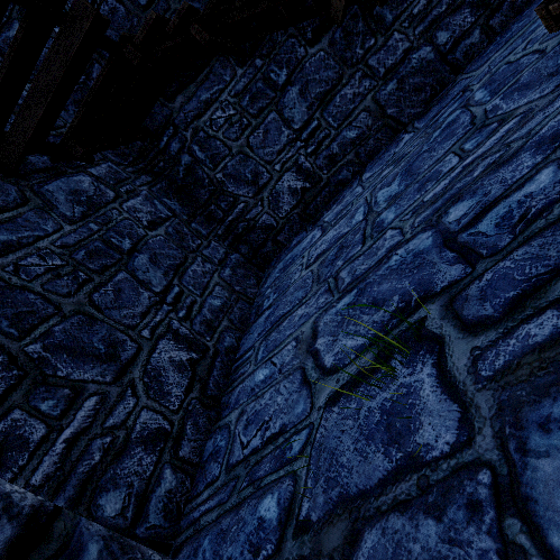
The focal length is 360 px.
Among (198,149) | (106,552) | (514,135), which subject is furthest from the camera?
(198,149)

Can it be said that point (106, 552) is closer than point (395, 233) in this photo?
Yes

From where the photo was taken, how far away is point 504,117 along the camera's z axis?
3116mm

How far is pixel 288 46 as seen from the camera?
17.8 ft

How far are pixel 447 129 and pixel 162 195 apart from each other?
450 centimetres

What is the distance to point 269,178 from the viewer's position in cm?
641

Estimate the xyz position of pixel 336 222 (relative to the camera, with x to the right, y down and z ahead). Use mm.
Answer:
(848, -849, 5256)

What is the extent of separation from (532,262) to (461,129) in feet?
8.50

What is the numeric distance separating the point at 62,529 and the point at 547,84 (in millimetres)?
4199

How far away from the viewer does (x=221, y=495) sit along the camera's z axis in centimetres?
277

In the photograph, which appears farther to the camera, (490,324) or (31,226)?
(31,226)

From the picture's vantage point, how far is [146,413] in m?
3.45

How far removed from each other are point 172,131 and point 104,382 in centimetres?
447

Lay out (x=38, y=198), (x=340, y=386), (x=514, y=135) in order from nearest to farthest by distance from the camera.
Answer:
(x=340, y=386)
(x=514, y=135)
(x=38, y=198)

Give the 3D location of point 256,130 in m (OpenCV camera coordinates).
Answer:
(-0.37, -2.51, 6.06)

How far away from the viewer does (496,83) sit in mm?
3813

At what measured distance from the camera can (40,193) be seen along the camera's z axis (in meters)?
4.39

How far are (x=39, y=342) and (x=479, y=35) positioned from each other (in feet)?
22.0

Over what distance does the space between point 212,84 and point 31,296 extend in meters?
4.20

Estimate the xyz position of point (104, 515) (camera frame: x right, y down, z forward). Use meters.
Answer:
(-1.25, 1.70, 2.72)

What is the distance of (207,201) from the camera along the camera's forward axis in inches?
263

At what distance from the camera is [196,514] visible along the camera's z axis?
2.89 m

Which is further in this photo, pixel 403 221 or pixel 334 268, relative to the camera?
pixel 334 268
